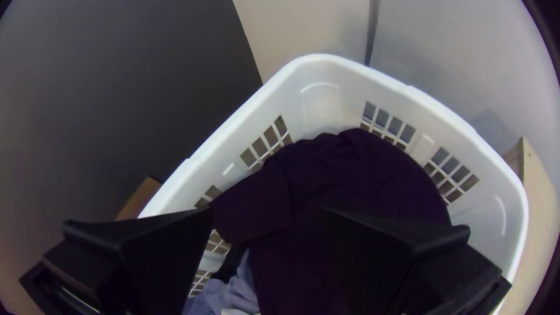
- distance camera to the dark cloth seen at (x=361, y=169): 10.0 in.
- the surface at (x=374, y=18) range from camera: 12.9 in.
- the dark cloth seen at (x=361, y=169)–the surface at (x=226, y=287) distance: 10.0 in.
